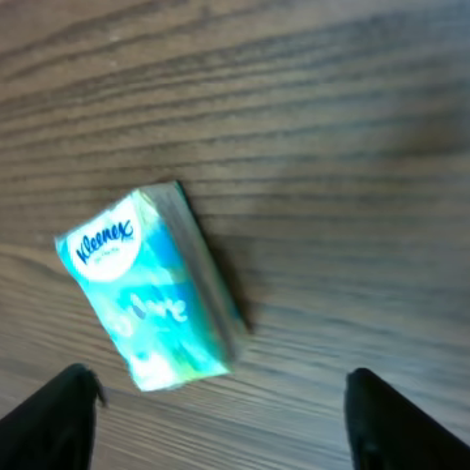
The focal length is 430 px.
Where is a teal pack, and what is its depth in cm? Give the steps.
Pixel: (135, 255)
Edges: (112, 206), (197, 378)
Size in pixels = sqrt((197 - 112)**2 + (378 - 206)**2) = 192 px
Physical size ~ 7.0 cm
Depth = focal length * physical size / size in pixels = 430 * 7.0 / 192 = 15.7 cm
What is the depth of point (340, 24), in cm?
13.2
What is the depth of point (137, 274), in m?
0.15
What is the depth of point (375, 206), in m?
0.14
